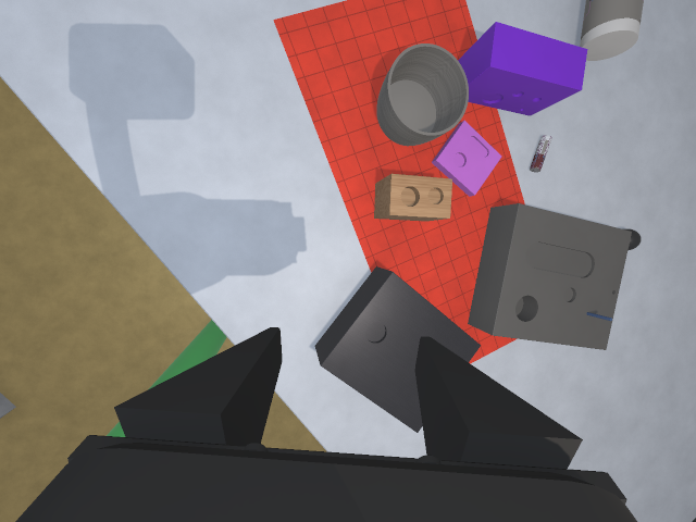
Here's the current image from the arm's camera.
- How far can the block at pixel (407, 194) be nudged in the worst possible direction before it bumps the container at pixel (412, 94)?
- 4.5 centimetres
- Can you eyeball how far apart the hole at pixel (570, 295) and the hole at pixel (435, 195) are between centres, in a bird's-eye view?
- 24.1 centimetres
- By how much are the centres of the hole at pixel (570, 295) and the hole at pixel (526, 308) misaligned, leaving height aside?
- 6.9 centimetres
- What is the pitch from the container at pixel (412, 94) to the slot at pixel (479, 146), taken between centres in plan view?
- 10.7 centimetres
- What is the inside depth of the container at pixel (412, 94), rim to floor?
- 5.8 centimetres
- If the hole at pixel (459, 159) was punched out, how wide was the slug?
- 2.0 centimetres
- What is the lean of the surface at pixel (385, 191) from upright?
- 1 degree
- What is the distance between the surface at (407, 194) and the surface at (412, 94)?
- 14.5 centimetres
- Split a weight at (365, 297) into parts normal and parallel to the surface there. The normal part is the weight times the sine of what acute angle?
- 1 degree
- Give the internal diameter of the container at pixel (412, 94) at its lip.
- 9.1 centimetres
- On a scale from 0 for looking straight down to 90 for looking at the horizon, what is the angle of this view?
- 13 degrees
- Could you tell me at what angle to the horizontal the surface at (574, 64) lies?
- 0 degrees
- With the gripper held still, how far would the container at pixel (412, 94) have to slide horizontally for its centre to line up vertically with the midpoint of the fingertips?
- 24.7 centimetres
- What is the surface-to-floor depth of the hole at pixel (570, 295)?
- 0.4 centimetres
